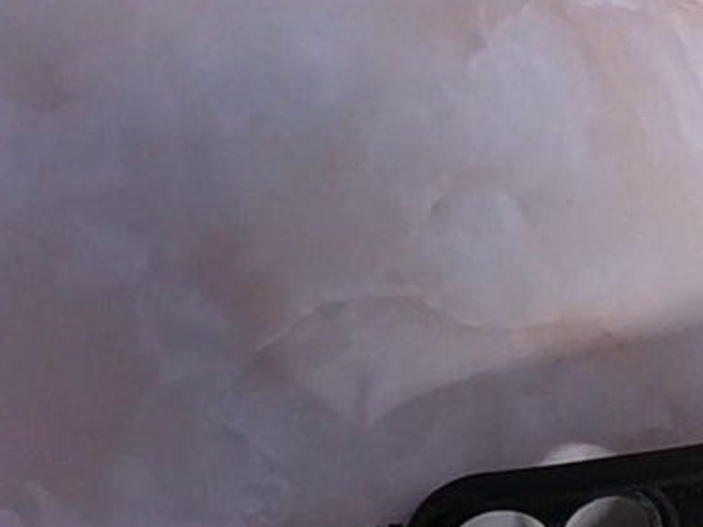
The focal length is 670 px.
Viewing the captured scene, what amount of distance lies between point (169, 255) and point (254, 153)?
0.066ft

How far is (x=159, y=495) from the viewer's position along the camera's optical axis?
0.096 m

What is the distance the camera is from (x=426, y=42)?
106 millimetres

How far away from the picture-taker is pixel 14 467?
0.092 meters

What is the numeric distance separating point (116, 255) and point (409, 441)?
0.175 ft

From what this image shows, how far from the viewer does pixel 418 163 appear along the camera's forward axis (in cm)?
10.5

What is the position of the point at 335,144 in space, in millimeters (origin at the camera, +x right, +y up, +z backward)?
(-3, 18, -103)

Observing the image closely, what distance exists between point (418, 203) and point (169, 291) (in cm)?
4.1

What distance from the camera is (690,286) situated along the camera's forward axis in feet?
0.369

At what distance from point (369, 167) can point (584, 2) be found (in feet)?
0.172

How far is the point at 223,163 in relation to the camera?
100 mm

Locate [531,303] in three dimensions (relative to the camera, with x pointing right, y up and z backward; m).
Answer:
(0.030, -0.007, -0.107)

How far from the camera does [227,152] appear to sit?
100 millimetres

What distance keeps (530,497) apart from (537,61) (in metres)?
0.072

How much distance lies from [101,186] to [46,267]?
0.59 inches

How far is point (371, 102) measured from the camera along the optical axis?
104mm

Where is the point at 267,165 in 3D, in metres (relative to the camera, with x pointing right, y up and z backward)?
(-0.013, 0.015, -0.101)

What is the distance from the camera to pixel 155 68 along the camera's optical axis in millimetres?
98
